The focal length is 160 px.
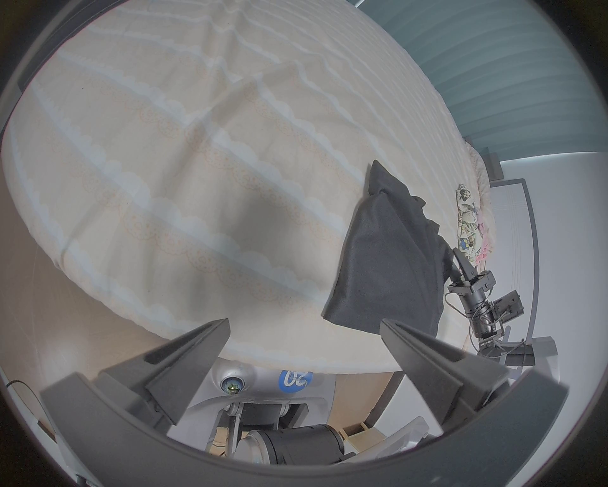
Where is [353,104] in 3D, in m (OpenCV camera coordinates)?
(0.078, -0.212, 0.199)

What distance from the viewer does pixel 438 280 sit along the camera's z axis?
266 millimetres

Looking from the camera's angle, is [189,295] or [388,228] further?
[388,228]

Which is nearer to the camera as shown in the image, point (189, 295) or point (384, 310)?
point (189, 295)

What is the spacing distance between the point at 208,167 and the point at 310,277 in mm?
132

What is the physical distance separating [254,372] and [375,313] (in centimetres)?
15.2

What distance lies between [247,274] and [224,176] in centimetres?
8.3

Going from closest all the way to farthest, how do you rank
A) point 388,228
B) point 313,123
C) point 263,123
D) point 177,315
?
1. point 177,315
2. point 263,123
3. point 313,123
4. point 388,228

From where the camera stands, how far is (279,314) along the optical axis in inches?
5.57

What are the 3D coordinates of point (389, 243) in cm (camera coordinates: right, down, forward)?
(10.9, 0.0, 19.1)

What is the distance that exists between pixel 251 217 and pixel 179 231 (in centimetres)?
5.8

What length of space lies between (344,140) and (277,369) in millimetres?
276

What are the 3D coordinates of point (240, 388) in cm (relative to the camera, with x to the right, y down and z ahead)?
(-6.4, 14.9, 12.9)

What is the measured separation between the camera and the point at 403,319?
8.36 inches

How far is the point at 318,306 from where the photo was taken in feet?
0.525

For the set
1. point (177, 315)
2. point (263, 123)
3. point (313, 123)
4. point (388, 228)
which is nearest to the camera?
point (177, 315)

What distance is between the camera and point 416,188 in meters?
0.273

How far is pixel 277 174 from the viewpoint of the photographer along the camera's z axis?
14.3 cm

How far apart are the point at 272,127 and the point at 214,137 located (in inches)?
2.23

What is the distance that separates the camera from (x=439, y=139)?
0.404 meters

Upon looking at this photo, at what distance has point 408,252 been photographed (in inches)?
8.19

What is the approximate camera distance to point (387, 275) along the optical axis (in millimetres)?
189

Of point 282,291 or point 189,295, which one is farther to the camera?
point 282,291
